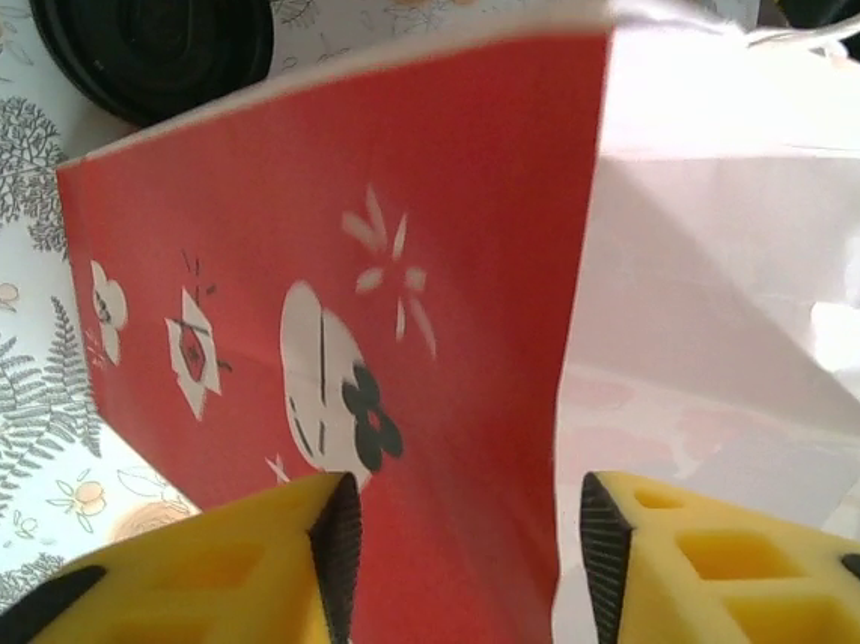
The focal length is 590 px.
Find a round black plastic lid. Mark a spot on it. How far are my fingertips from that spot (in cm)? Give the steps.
Where the fingertips would meet: at (471, 498), depth ≈ 9.4 cm
Round black plastic lid: at (151, 11), depth ≈ 23.8 cm
Forward = object depth − fingertip depth = 23.8 − 9.4 = 14.4 cm
Right of the fingertips ≈ -12.8 cm
Down from the fingertips ≈ -14.6 cm
Total distance = √(forward² + right² + down²) = √(14.4² + (-12.8)² + (-14.6)²) = 24.2 cm
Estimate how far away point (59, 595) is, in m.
0.060
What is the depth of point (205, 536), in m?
0.071
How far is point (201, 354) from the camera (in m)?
0.160
